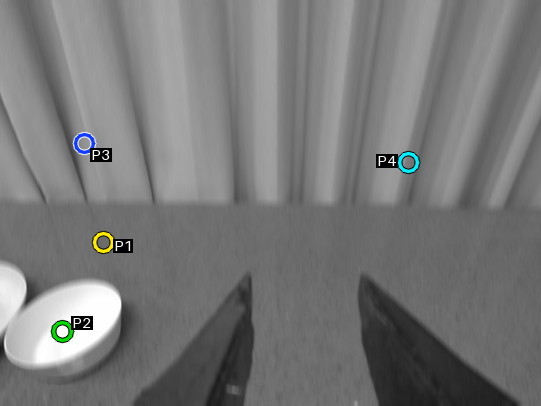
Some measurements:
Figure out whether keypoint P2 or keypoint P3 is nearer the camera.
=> keypoint P2
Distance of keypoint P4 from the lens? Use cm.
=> 68.9
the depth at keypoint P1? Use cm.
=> 59.4
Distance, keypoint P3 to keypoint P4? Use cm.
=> 65.1
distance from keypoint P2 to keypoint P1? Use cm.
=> 19.7
